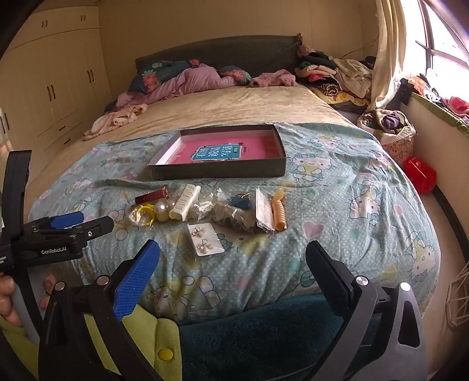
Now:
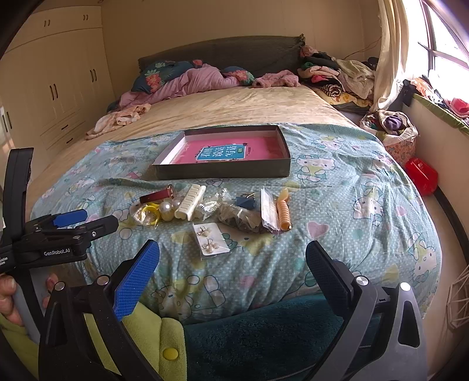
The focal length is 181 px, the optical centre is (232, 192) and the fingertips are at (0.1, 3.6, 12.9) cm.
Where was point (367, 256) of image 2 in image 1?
[364, 256]
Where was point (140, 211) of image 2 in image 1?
[136, 211]
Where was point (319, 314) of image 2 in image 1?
[315, 316]
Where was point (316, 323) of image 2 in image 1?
[311, 324]
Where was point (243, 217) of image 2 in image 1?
[238, 217]
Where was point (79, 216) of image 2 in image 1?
[76, 219]
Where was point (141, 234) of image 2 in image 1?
[137, 235]
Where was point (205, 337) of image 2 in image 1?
[199, 338]
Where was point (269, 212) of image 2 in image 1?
[264, 212]
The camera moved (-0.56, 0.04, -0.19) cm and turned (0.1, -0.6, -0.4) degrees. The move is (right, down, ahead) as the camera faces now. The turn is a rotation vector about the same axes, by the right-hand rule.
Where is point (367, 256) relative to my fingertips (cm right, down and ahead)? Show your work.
Same point in image 1: (364, 256)
Lens distortion: too large to triangulate
Estimated depth ≈ 20.5 cm
Right of the camera ≈ 20.5 cm
Down from the camera ≈ 9.8 cm
From the fingertips = (right, down, depth) − fingertips = (20.5, 9.8, 20.5) − (0.1, 3.6, 12.9) = (20.4, 6.2, 7.6) cm
Is that point where the fingertips would close? no
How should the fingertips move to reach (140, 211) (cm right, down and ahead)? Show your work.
Same point in image 1: (136, 211)
Lens distortion: too large to triangulate
Estimated depth ≈ 29.3 cm
Right of the camera ≈ -16.5 cm
Down from the camera ≈ 3.4 cm
From the fingertips = (right, down, depth) − fingertips = (-16.5, 3.4, 29.3) − (0.1, 3.6, 12.9) = (-16.6, -0.2, 16.4) cm
Is that point where the fingertips would close? no
